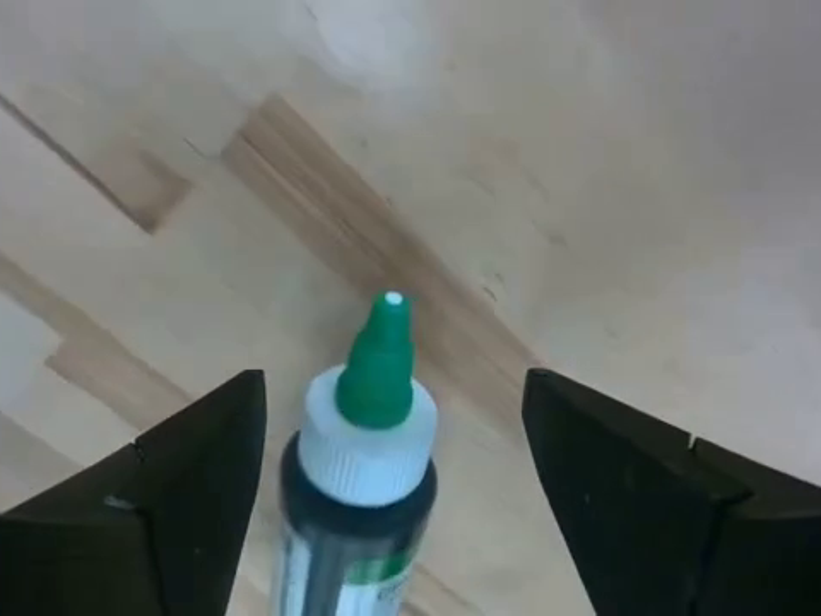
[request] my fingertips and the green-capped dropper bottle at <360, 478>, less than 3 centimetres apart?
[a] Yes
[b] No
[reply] a
